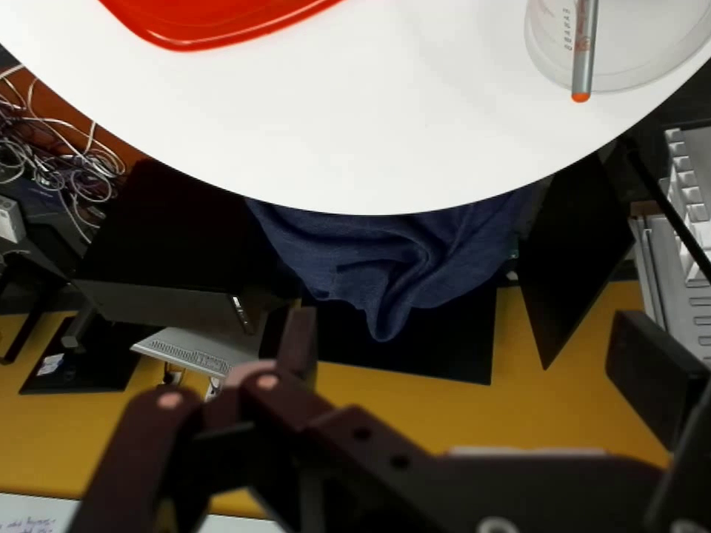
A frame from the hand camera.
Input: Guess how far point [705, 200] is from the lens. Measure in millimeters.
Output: 1120 mm
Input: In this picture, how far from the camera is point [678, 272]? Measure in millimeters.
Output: 1323 mm
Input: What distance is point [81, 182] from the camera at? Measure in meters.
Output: 1.847 m
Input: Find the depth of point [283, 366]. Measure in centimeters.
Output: 12.4 cm
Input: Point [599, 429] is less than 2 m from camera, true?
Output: yes
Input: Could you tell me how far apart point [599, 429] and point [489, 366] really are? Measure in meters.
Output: 0.293 m
